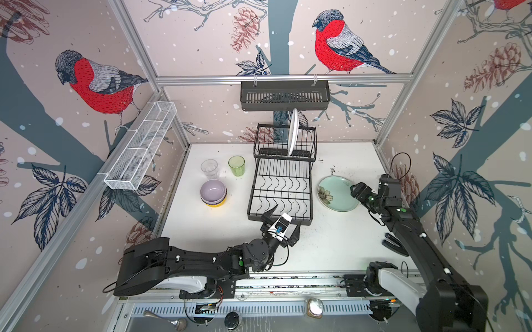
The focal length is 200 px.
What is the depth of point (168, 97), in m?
1.022
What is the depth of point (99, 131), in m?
0.682
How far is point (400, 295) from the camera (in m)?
0.539
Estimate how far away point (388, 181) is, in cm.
64.5
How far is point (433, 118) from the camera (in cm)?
82.6
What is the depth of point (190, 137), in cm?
124.6
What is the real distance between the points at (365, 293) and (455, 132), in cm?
66.5
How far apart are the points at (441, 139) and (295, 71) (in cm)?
66.8
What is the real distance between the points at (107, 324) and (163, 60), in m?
1.027
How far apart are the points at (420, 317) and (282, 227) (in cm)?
35.4
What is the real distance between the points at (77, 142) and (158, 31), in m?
0.522
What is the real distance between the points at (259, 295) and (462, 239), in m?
0.751
